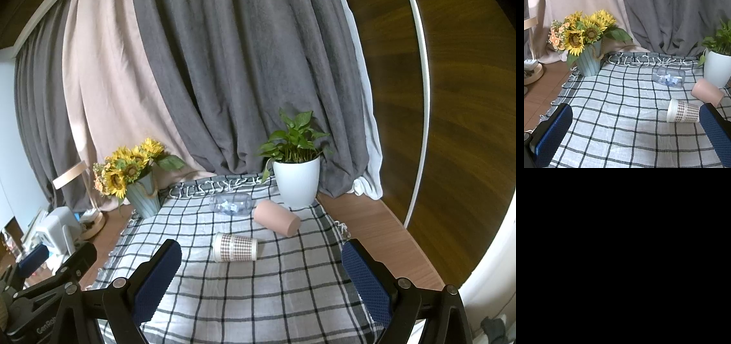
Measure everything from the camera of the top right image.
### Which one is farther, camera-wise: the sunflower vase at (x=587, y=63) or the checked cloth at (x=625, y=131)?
sunflower vase

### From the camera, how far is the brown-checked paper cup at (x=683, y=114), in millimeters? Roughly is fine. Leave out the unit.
400

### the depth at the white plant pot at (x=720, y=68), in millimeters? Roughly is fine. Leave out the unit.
495

